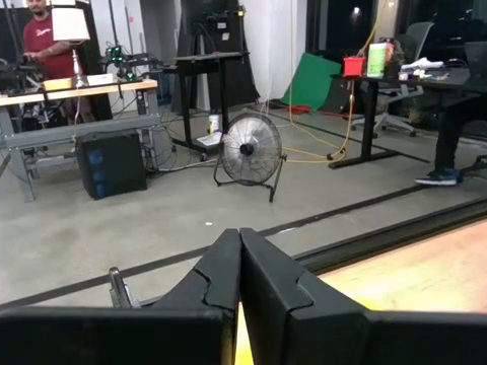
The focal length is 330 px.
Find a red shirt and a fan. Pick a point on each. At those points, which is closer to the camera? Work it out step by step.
Red shirt: pixel (37, 34), depth ≈ 266.8 cm
Fan: pixel (251, 156), depth ≈ 232.8 cm
Depths: 232.8 < 266.8
Closer: fan
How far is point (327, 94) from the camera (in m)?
4.202
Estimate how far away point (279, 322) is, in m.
0.063
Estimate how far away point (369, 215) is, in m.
2.002
